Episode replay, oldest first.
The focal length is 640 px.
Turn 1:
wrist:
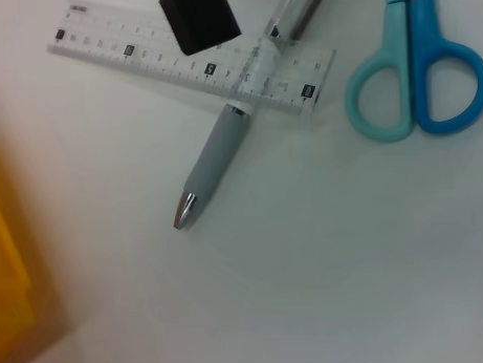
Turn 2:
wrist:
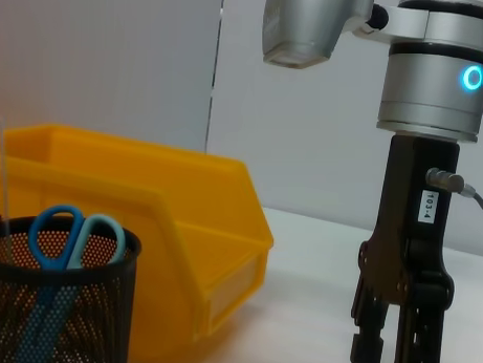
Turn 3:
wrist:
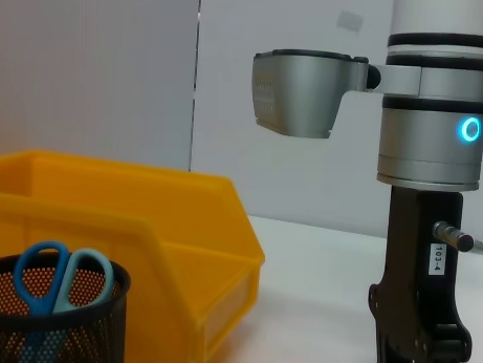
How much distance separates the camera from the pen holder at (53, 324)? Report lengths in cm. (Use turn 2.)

30.4 centimeters

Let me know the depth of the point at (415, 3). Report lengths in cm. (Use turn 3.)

30.9 centimeters

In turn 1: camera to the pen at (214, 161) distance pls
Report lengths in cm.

26.6 centimeters

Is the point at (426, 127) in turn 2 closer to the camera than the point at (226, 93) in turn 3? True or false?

True

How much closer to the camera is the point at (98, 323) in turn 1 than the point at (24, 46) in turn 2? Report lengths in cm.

23.2 centimeters

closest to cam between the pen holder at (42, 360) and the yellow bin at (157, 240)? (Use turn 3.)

The pen holder

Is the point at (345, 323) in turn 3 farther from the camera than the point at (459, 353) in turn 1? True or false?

True

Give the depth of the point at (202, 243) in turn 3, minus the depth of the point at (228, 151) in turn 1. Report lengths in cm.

24.7 centimeters

